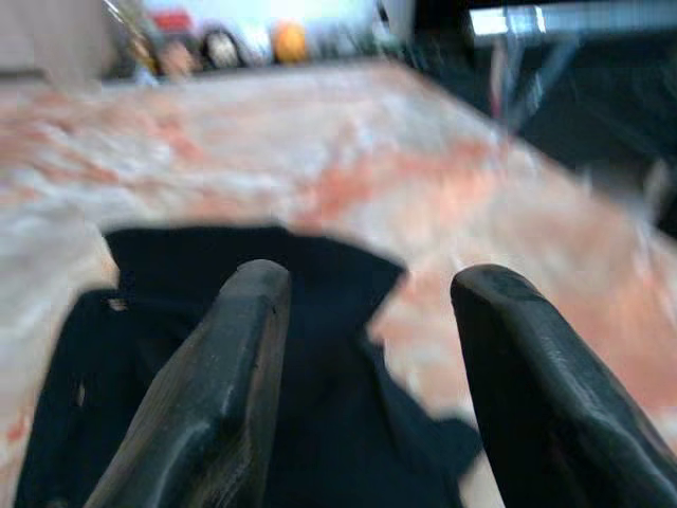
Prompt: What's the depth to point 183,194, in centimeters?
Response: 39.4 centimeters

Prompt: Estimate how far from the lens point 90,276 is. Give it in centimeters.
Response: 30.7 centimeters

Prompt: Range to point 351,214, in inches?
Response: 14.3 inches

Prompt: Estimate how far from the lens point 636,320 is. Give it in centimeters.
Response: 26.8 centimeters

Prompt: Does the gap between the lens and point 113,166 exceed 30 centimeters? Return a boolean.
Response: true

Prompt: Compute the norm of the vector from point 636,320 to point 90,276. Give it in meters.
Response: 0.367 meters

